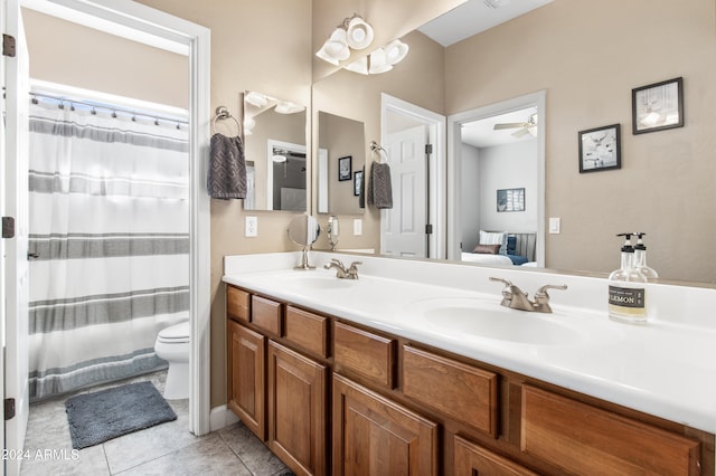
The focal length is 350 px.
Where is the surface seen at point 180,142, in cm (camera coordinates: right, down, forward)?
(-140, -76, 278)

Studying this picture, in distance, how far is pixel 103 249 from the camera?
8.05 feet

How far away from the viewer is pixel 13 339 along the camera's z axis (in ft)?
4.83

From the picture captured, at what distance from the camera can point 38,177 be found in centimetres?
220

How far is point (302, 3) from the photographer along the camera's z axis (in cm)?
221

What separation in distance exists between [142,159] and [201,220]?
1248mm

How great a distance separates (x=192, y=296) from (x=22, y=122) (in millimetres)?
1131

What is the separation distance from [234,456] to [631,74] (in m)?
2.13

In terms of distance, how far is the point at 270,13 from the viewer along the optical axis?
2057 millimetres

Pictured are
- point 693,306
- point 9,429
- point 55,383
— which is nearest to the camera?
point 693,306

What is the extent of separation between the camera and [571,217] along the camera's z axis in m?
1.16

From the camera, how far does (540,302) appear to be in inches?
42.2

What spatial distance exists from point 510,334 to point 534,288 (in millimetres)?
233

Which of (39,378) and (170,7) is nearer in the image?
(170,7)

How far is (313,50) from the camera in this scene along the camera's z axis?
7.41 ft

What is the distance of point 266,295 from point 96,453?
45.5 inches

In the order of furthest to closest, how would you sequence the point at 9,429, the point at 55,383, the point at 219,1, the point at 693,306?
the point at 55,383 > the point at 219,1 > the point at 9,429 > the point at 693,306

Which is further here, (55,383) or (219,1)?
(55,383)

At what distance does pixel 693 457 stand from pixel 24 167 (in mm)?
2462

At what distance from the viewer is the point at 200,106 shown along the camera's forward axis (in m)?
1.78

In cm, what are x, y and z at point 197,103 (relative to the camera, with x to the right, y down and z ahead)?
(-81, -68, 178)

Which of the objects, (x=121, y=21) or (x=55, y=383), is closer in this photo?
(x=121, y=21)

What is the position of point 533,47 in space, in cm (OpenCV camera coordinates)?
(62, -68, 125)
